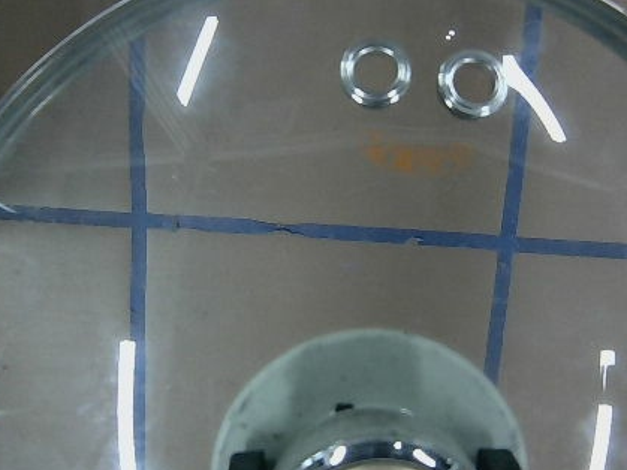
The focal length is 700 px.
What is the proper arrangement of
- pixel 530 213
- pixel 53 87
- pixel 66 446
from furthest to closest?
pixel 530 213 → pixel 66 446 → pixel 53 87

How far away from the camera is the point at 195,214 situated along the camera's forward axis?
0.452m

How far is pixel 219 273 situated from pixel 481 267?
171mm

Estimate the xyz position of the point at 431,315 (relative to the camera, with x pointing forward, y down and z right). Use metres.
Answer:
(0.458, 0.053, 0.078)

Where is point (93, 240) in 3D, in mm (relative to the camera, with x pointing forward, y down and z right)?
(450, 3, -142)

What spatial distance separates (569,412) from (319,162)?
0.226 m

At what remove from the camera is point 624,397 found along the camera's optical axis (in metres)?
0.422

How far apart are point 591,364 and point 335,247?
0.181m

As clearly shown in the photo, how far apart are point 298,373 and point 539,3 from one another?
10.7 cm

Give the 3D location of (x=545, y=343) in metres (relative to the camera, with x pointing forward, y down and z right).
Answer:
(0.459, 0.072, 0.153)

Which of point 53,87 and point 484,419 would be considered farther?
point 53,87

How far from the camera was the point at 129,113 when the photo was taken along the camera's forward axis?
1.373 feet

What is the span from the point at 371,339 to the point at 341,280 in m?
0.303

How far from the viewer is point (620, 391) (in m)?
0.427

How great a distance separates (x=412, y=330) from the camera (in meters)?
0.461

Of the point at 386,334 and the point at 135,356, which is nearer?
the point at 386,334

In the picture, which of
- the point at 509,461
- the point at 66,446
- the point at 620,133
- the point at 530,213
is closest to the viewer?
the point at 509,461

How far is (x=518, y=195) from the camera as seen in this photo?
0.440 m

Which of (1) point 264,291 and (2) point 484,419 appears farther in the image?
(1) point 264,291

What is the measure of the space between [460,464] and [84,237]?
36.5 cm

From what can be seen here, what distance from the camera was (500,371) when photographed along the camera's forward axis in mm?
466

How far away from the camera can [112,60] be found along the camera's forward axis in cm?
17.9

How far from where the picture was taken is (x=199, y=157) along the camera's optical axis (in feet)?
1.415
